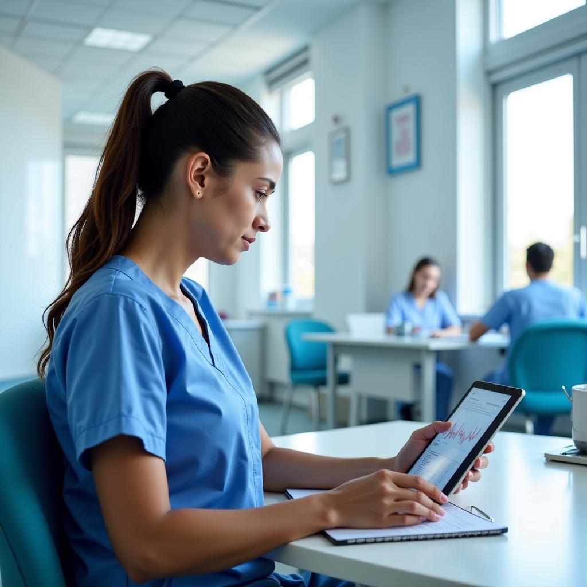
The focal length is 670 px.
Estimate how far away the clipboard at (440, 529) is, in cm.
75.7
